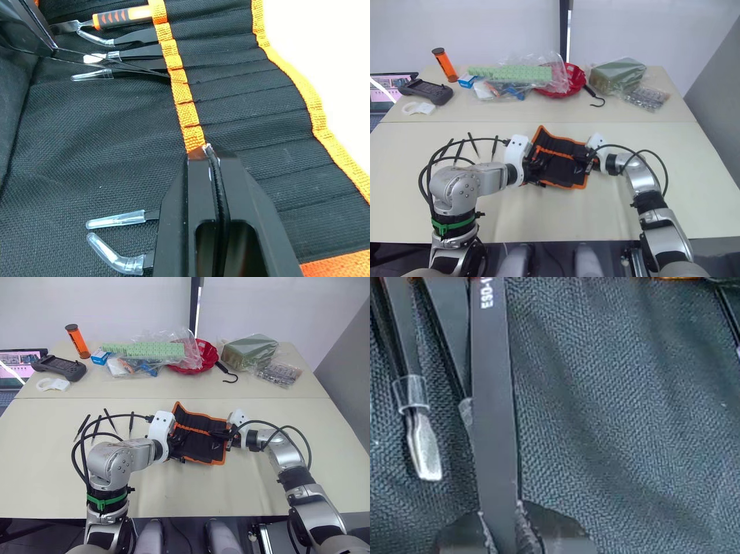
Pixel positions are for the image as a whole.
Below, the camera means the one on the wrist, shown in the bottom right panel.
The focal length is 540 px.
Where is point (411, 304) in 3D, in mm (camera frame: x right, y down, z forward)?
(-32, -25, 120)

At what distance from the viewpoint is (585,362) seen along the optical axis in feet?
0.462

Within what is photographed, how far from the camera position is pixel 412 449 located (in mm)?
112

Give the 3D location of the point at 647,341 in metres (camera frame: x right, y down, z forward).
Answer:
(0.024, -0.020, 0.155)

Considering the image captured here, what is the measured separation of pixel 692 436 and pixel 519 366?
5.2cm

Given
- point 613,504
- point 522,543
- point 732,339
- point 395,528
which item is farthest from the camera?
point 732,339

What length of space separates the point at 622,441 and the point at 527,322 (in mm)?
37

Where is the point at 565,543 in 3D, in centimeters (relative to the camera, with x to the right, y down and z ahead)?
(0.1, 1.8, 7.6)

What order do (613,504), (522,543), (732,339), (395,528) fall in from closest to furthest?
(522,543), (395,528), (613,504), (732,339)

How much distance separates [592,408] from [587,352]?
0.015 m

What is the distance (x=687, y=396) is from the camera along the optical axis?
0.156 meters

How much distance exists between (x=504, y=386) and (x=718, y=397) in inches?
3.13

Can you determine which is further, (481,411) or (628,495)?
(628,495)

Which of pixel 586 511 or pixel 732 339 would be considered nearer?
pixel 586 511

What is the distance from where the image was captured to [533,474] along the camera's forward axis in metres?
0.122

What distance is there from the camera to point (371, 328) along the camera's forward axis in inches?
4.56

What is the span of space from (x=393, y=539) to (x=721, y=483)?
0.089m

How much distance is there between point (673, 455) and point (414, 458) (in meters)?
0.068

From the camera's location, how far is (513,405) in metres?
0.105

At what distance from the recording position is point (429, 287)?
0.402 feet

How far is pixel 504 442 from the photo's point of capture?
10.1 cm

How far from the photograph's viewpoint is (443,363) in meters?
0.121

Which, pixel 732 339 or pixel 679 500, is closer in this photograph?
pixel 679 500
